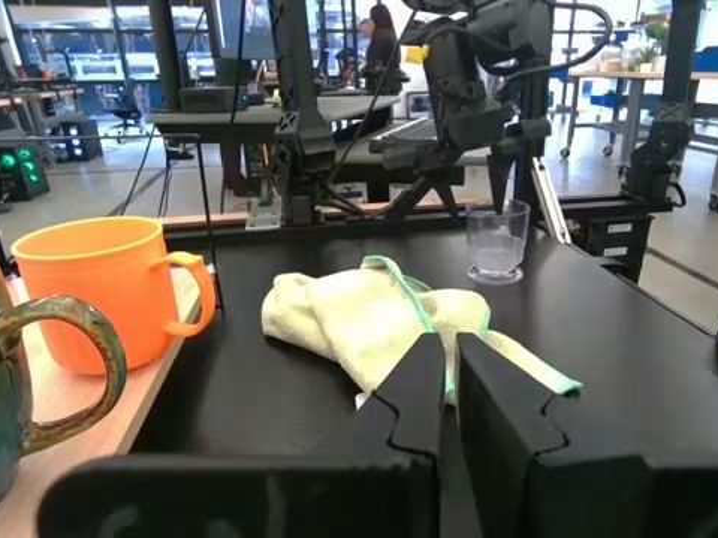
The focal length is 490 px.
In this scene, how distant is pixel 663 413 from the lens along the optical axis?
330mm

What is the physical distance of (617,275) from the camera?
55.8cm

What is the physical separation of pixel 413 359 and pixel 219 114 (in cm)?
117.8

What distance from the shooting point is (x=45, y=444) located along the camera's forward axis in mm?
244

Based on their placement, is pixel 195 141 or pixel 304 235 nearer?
pixel 304 235

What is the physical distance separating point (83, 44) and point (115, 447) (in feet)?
17.216

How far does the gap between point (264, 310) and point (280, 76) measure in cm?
35.6

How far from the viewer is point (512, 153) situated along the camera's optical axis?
0.514m

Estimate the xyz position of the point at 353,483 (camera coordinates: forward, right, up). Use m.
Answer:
(0.035, 0.000, -0.016)

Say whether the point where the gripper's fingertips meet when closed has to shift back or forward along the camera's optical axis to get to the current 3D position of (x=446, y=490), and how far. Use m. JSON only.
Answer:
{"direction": "forward", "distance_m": 0.176}

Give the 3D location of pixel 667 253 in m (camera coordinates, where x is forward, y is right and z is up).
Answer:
(2.660, 1.806, 0.093)

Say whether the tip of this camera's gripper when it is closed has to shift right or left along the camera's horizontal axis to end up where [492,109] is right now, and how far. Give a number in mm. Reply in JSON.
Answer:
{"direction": "right", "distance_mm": 113}

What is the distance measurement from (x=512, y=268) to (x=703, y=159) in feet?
15.136

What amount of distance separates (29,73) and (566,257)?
521.3cm

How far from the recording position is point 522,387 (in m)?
0.074

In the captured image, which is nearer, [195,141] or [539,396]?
[539,396]

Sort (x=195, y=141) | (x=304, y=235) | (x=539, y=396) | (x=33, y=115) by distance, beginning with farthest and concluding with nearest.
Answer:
(x=33, y=115), (x=195, y=141), (x=304, y=235), (x=539, y=396)

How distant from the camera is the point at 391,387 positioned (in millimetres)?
76

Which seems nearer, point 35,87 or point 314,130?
point 314,130

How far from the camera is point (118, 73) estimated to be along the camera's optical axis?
464.4cm

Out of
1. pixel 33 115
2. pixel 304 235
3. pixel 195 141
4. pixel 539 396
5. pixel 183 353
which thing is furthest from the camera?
pixel 33 115

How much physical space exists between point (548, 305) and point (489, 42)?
26.9 cm

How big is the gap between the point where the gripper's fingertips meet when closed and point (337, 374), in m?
0.306

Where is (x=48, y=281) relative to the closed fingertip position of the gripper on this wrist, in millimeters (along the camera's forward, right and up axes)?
(194, -203, 13)

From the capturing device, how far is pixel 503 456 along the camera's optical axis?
0.226 ft

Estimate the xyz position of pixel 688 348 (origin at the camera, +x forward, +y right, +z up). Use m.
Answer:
(0.402, 0.294, -0.071)

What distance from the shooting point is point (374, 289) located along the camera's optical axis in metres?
0.430
